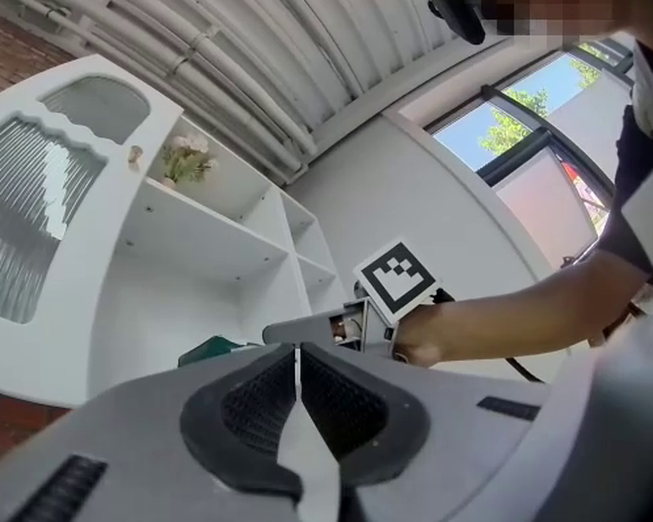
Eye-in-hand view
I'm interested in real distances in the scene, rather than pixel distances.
Going straight from the spot at pixel (x=430, y=113) to the spot at pixel (x=401, y=337) covers 80.5 inches.
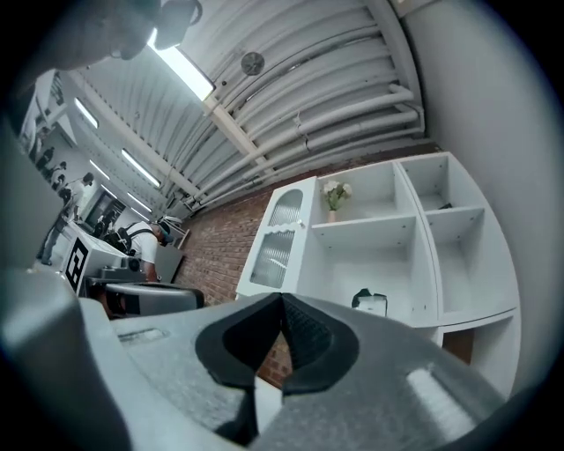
Going straight from the spot at pixel (x=281, y=277) to the spot at pixel (x=301, y=134) covers 48.4 inches.
